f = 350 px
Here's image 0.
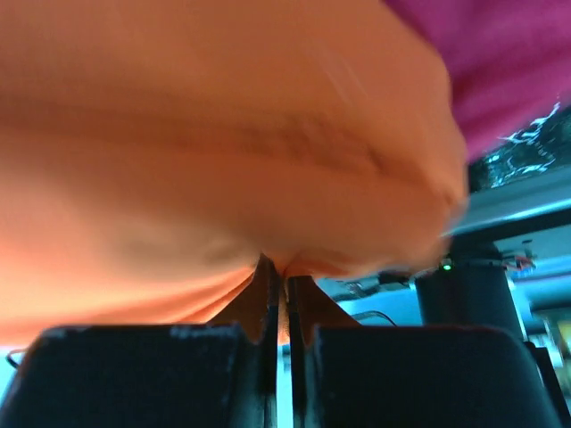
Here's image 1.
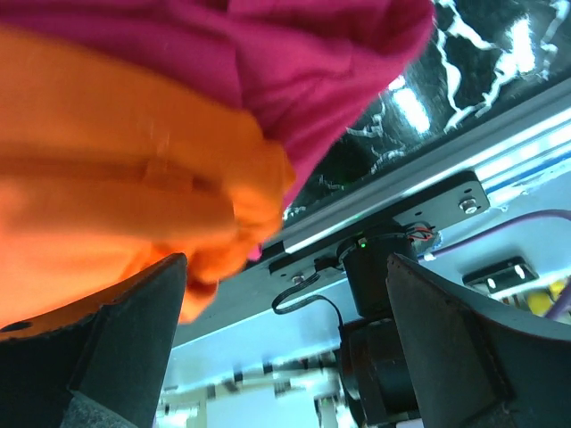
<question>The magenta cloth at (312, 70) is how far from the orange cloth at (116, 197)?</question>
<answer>8.6 cm</answer>
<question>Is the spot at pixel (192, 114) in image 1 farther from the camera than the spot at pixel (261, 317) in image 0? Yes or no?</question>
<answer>yes</answer>
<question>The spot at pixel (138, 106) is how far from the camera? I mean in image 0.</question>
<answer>10.0 cm</answer>
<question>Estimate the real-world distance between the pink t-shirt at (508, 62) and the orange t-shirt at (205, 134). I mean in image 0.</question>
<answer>9.8 cm</answer>
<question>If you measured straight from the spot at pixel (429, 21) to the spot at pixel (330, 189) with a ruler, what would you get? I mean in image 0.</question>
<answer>5.6 cm</answer>
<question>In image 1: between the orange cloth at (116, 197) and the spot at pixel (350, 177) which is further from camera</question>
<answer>the spot at pixel (350, 177)</answer>
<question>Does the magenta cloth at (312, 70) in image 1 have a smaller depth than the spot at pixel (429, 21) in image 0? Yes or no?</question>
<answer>no</answer>
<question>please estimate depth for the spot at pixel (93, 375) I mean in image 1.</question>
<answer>7.9 cm</answer>
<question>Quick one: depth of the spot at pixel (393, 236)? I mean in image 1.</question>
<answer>28.9 cm</answer>
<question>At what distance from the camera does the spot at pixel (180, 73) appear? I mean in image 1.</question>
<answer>12.7 cm</answer>
